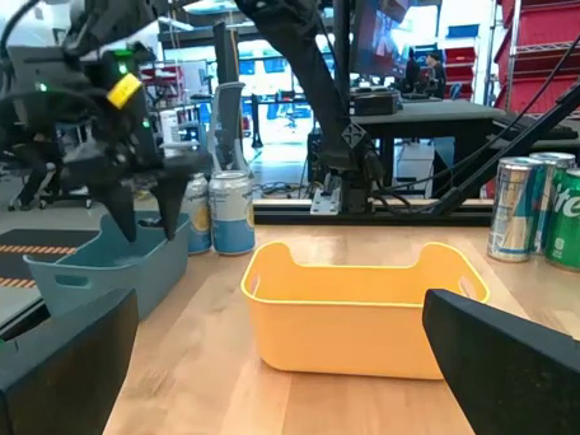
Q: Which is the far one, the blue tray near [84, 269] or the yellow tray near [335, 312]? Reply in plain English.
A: The blue tray is further.
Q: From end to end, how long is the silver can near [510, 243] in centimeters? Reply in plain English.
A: It measures roughly 14.3 cm.
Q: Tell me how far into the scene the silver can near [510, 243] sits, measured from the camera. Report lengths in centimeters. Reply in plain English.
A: Close to 57.0 cm.
